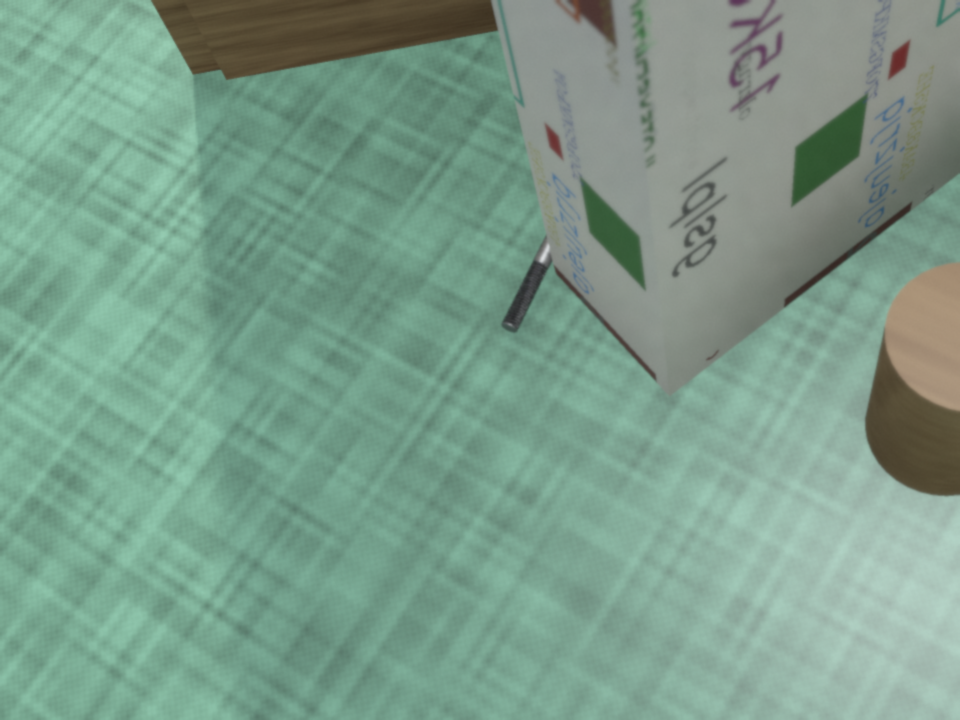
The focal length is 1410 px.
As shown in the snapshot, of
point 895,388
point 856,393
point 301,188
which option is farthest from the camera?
point 301,188

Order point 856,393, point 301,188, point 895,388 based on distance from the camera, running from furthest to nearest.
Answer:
point 301,188, point 856,393, point 895,388

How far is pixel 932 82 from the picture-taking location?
0.851ft

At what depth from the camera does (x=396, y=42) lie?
34.1cm

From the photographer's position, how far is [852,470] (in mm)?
281

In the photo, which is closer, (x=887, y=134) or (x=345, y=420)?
(x=887, y=134)

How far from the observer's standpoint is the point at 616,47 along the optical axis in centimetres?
19.4

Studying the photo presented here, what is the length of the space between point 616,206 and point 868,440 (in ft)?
0.262

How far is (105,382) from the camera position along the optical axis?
317mm

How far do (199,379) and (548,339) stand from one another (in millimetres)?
78

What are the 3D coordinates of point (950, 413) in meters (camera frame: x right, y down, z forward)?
(0.080, 0.009, 0.241)

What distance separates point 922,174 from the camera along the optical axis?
290 millimetres

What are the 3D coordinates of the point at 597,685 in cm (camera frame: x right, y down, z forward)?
(2.3, 6.2, 27.1)

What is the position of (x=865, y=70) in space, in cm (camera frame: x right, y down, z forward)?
(6.5, -4.9, 23.8)

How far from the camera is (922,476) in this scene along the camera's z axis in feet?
0.883

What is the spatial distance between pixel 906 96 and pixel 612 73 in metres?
0.080

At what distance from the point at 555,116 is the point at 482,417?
82mm

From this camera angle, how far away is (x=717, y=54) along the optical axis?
0.668ft

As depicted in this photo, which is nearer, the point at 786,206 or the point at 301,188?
the point at 786,206

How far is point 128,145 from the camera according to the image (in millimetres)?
344

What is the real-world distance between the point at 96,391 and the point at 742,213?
152 mm
